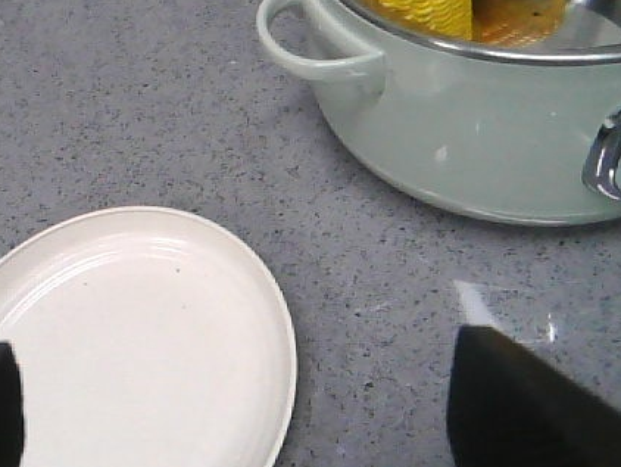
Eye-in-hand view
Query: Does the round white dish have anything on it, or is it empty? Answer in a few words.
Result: It's empty.
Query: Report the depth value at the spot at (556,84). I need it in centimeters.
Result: 29.8 cm
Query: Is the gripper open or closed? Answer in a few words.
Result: Open, fingers wide apart.
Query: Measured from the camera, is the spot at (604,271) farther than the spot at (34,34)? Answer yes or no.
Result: no
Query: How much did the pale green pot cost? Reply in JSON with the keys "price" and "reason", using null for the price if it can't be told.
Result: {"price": null, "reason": "The photo doesn't show what the pot cost, so I can't tell."}
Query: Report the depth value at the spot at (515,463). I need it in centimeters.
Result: 9.6 cm
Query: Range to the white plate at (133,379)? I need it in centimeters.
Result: 37.6 cm
